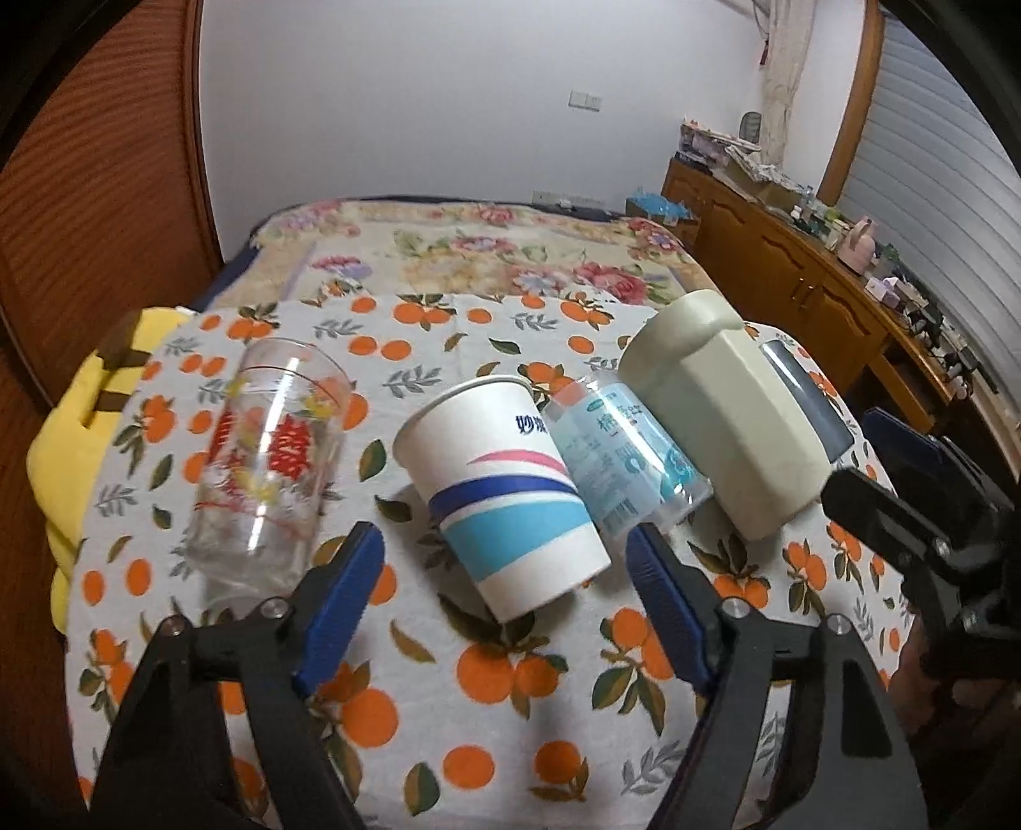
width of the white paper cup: 5.5 cm
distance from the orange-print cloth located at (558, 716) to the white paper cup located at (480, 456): 11.7 cm
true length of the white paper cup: 8.6 cm
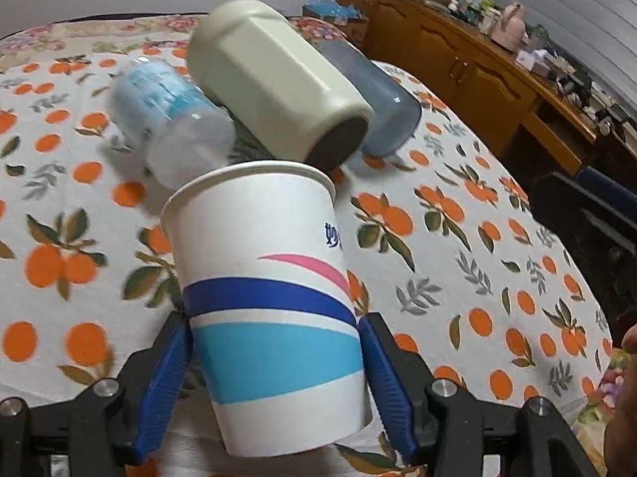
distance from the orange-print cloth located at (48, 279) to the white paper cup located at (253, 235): 12.4 cm
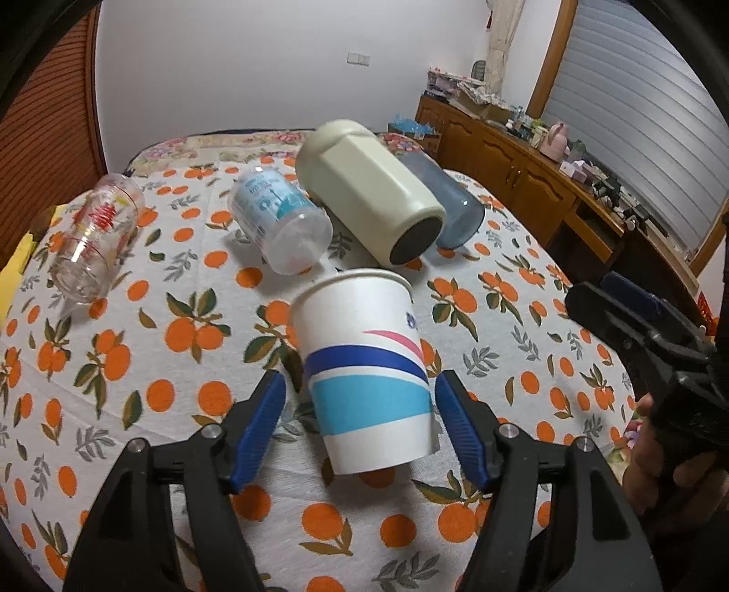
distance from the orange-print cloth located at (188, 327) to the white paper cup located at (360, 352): 12.6 cm
